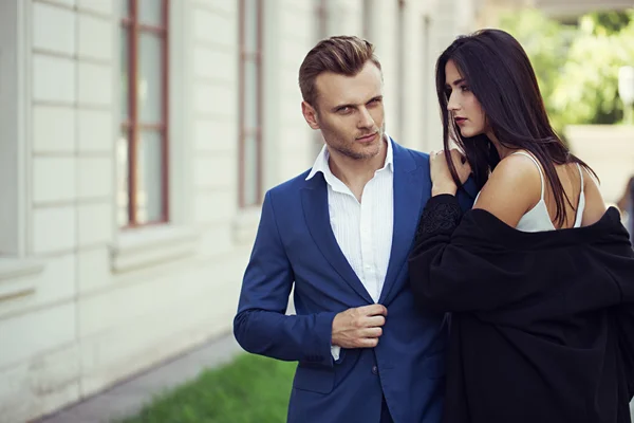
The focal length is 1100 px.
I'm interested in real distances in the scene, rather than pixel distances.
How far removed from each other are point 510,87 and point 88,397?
15.5 feet

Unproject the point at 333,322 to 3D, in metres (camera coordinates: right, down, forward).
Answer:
(0.04, 0.29, 2.91)

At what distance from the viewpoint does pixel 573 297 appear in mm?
2824

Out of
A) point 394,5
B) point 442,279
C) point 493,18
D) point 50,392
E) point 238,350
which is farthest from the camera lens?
point 493,18

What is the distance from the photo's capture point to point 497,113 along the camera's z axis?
2939mm

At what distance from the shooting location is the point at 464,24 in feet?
89.1

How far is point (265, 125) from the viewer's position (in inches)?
435

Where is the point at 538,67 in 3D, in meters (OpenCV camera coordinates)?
(8.15, -5.31, 40.50)

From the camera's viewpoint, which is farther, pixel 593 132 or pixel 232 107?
pixel 593 132

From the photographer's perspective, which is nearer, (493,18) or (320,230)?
(320,230)

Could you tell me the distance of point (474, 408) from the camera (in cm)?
287

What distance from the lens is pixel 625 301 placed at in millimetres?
2857

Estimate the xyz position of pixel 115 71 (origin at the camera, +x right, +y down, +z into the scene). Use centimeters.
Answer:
(-135, -94, 737)

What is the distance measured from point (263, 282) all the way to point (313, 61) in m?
0.64

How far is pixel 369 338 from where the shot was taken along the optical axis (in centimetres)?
285

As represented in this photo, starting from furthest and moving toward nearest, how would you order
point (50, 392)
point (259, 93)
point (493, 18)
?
point (493, 18), point (259, 93), point (50, 392)

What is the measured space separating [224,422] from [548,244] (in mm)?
3491

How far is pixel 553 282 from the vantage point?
111 inches

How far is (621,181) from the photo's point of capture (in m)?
31.9

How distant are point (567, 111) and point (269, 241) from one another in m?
39.0

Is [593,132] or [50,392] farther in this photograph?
[593,132]

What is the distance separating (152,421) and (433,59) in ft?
60.8

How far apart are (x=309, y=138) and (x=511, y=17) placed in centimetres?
3070
